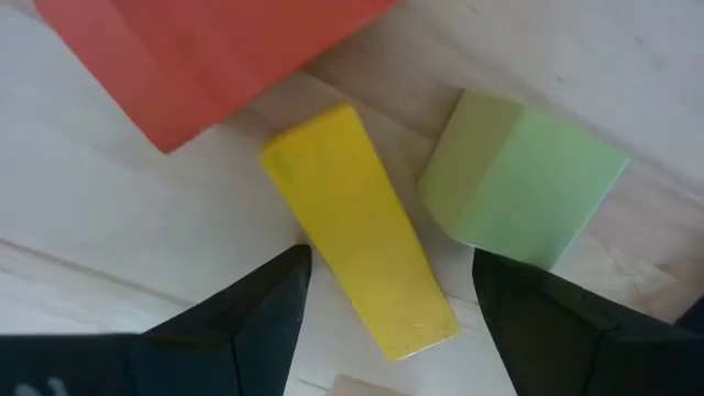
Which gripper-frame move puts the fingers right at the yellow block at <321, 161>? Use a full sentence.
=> The TCP reaches the yellow block at <321, 161> after a tool-frame translation of 1.8 centimeters left, 3.6 centimeters up and 1.9 centimeters back.
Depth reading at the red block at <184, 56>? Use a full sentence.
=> The z-distance from the camera to the red block at <184, 56> is 5.5 centimeters.
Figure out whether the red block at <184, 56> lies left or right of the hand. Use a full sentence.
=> The red block at <184, 56> is positioned to the gripper's left.
